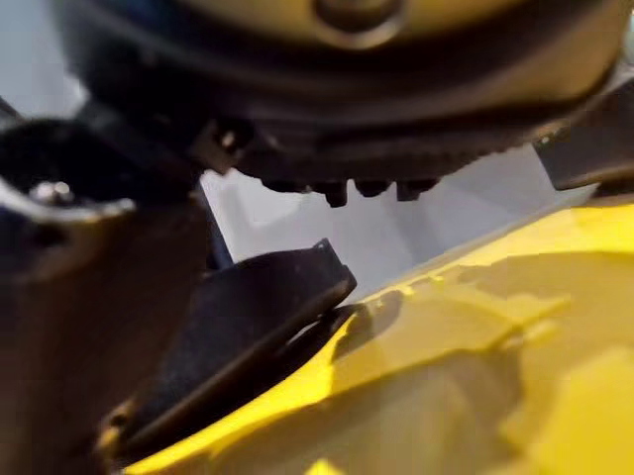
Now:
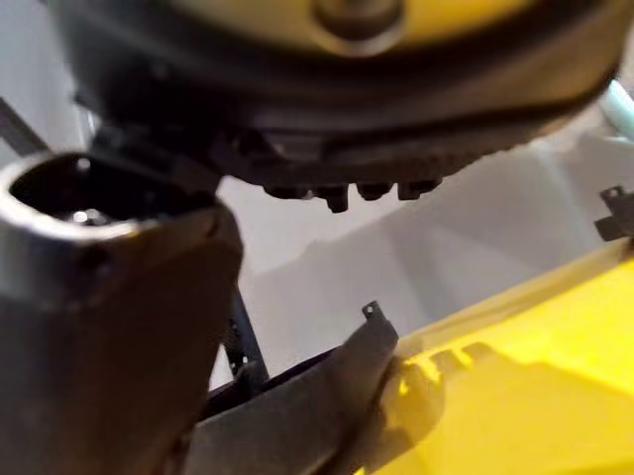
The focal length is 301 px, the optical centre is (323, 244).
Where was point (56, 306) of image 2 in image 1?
on the gripper
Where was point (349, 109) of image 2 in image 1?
on the gripper
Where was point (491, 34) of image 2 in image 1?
on the gripper
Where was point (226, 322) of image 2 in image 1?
on the gripper
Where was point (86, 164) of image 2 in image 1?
moved
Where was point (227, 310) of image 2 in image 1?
on the gripper
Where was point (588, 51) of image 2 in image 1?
on the gripper
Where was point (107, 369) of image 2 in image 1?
on the gripper
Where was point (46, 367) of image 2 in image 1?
on the gripper
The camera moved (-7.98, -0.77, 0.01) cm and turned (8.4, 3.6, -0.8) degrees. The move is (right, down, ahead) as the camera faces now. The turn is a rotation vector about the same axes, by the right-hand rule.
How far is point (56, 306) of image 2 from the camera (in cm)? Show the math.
Same point in image 1: it moves with the camera, so can't triangulate
Depth ~ 3.8 cm
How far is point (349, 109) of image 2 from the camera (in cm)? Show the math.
Same point in image 1: it moves with the camera, so can't triangulate
Depth ~ 4.8 cm
